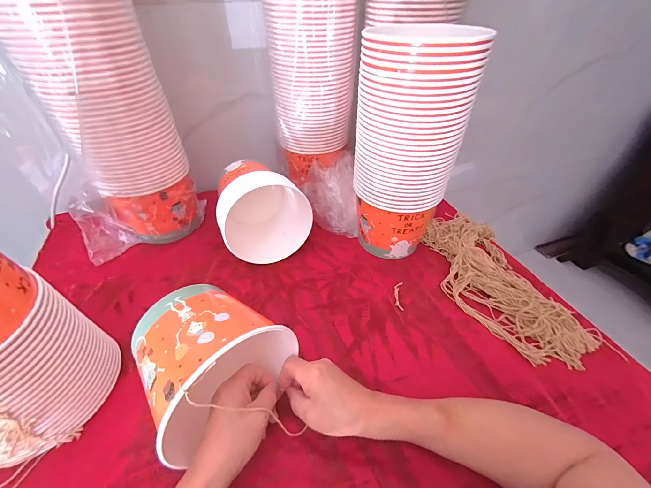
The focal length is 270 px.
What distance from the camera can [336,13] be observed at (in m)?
0.45

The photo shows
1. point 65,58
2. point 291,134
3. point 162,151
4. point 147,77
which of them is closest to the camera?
point 65,58

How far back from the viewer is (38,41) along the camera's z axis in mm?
340

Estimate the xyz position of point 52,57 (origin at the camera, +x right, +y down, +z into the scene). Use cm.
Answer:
(-35.2, -24.0, 35.2)

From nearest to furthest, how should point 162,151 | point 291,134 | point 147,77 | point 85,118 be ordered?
1. point 85,118
2. point 147,77
3. point 162,151
4. point 291,134

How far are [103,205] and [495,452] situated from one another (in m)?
0.67

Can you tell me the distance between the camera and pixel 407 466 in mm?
314

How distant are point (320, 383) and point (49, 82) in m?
0.53

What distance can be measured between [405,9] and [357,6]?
0.11 m

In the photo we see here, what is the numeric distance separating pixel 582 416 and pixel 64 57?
2.658ft

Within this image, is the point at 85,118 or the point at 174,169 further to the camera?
the point at 174,169

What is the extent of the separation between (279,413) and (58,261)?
0.56 meters

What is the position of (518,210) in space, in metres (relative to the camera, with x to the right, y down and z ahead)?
(1.128, -0.194, 1.603)

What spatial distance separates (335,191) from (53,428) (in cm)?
52.8

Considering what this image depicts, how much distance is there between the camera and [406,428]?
0.939 feet

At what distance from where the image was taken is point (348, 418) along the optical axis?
0.29 meters

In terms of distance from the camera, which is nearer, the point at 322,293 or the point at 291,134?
the point at 322,293

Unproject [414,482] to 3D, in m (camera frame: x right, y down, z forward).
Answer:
(0.099, 0.265, 0.305)

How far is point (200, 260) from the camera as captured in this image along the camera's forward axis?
0.55 metres

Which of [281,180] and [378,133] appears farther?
[281,180]

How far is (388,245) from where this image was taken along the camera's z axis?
20.90 inches

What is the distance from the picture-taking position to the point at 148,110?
0.45 m

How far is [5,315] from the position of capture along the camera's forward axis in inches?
10.32
